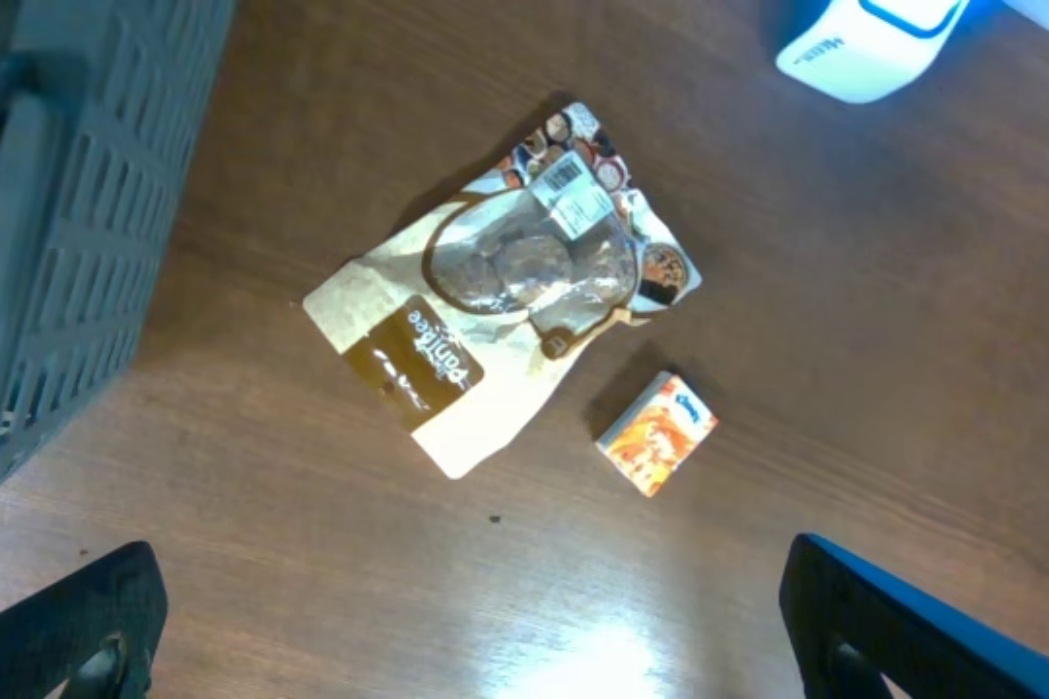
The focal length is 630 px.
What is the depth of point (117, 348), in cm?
33.1
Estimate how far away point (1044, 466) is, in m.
0.55
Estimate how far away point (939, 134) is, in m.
0.50
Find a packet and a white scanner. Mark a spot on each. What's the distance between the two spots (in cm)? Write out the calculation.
Packet: pixel (461, 317), depth ≈ 40.8 cm
White scanner: pixel (875, 39), depth ≈ 41.5 cm
Gap in the image plane ≈ 33.1 cm
Depth gap = 41.5 − 40.8 = 0.7 cm
Total distance = √(gap in the image plane² + depth gap²) = √(33.1² + 0.7²) = 33.1 cm
